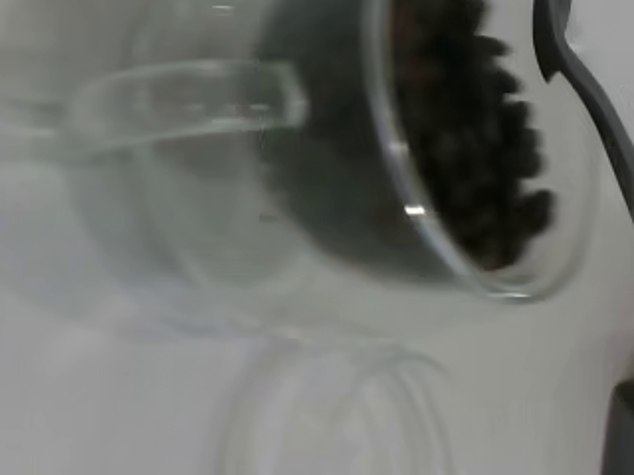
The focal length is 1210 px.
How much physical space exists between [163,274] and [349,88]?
0.08m

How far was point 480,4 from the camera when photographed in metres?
0.26

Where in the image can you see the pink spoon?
(609, 121)

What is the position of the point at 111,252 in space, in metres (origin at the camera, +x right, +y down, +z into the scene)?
(-0.046, 0.003, 0.270)

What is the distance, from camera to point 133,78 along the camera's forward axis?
10.43 inches

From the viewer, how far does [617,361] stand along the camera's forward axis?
1.514ft

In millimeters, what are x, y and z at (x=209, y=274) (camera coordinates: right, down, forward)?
(-26, 9, 293)

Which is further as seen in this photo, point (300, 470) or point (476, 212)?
point (300, 470)

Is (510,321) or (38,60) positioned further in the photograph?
(510,321)

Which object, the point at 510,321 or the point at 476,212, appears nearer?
the point at 476,212

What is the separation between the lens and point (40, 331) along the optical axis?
253 mm

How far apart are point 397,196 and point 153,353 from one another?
8.0 cm

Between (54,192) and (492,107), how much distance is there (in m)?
0.10

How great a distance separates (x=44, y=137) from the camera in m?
0.26

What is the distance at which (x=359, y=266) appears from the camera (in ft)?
0.85

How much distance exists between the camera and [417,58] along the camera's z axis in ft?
0.78

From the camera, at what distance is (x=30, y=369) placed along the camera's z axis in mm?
250
